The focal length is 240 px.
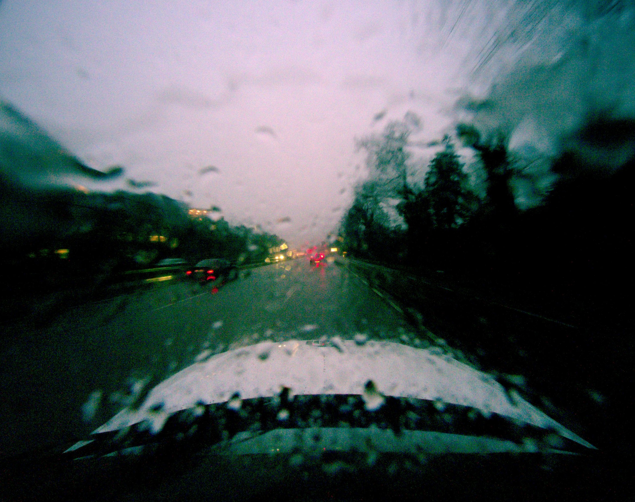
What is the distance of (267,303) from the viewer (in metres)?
7.05

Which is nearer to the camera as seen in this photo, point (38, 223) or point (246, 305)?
point (246, 305)

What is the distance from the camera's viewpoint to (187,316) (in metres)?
5.94

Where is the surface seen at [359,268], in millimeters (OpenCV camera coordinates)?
(3149, 1571, 19806)

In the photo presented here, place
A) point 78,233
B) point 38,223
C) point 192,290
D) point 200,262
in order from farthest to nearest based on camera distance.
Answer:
point 78,233 > point 38,223 > point 200,262 > point 192,290

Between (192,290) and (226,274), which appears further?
(226,274)

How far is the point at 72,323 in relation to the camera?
578cm

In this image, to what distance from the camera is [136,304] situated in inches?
307

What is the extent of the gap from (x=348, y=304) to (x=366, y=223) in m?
58.9

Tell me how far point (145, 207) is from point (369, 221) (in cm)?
4859

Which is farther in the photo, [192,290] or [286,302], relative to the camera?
[192,290]

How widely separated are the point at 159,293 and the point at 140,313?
18.0 ft

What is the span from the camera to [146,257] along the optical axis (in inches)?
1511

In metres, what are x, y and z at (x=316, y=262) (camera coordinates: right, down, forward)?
(-0.57, 1.45, 26.20)

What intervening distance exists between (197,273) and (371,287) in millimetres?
8521

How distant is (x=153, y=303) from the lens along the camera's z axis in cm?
790

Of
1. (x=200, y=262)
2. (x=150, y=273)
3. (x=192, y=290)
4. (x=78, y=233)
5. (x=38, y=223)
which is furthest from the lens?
(x=78, y=233)

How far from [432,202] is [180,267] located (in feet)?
99.1

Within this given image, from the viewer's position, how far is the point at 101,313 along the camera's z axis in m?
6.67

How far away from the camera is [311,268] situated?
26.2 metres

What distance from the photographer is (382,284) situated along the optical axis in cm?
1059

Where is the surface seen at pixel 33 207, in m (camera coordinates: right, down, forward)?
(-30.36, -4.35, 25.00)

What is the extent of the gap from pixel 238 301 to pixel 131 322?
108 inches
